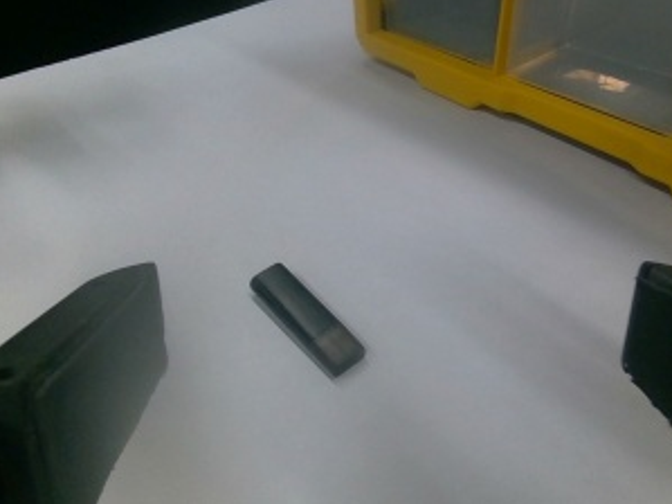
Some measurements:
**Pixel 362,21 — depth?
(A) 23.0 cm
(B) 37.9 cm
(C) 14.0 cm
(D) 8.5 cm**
B

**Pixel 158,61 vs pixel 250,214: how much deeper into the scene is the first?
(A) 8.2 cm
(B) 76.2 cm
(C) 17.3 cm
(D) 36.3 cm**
C

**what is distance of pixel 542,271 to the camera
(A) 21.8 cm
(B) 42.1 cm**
A

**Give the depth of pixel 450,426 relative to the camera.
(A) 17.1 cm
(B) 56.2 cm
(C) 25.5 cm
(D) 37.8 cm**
A

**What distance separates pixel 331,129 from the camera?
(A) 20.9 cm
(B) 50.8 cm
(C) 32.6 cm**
C

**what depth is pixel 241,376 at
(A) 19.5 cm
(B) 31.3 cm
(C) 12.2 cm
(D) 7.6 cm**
A

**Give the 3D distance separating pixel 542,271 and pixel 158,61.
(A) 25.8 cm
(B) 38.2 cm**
B

